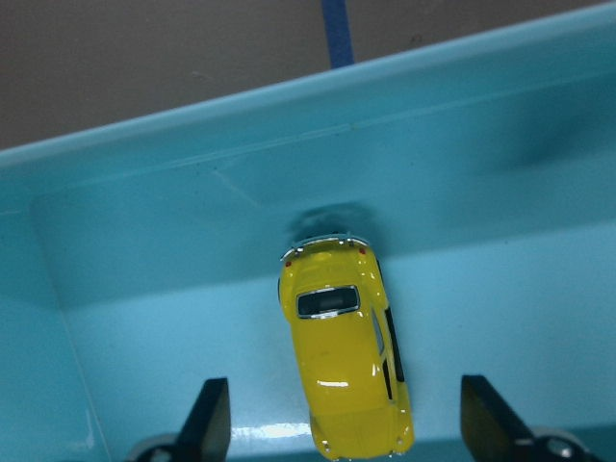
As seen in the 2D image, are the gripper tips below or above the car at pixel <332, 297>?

below

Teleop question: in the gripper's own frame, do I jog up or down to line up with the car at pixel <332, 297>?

up

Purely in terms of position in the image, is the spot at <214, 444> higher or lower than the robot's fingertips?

lower

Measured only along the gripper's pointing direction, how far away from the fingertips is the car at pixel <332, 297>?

approximately 2.7 centimeters

